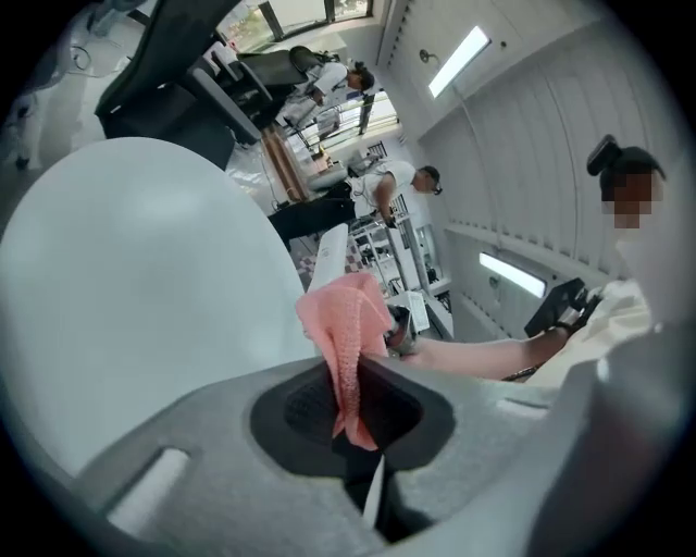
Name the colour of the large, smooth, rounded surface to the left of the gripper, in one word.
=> White
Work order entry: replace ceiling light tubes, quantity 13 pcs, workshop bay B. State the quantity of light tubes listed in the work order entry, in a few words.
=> 13 pcs
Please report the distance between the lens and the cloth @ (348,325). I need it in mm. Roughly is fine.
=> 93
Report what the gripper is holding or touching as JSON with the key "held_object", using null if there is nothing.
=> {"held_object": "pink cloth"}
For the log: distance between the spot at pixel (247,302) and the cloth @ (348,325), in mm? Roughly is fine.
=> 212
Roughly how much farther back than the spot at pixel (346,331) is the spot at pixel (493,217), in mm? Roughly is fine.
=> 1921
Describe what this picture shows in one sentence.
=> A fisheye view, tilted on its side, shows a gripper with a pink cloth between its jaws beside a large pale rounded surface, with several people in a bright room behind it.
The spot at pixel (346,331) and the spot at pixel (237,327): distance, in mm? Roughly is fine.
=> 191
